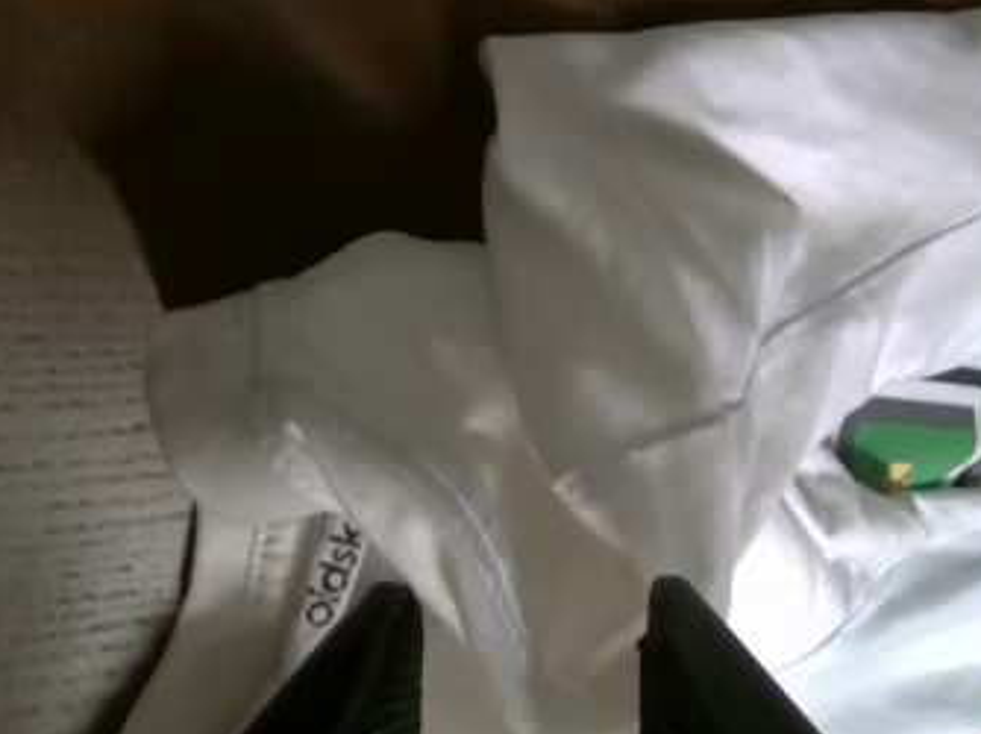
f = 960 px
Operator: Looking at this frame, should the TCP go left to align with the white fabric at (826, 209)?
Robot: No
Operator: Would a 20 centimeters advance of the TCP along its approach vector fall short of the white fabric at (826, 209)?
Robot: No
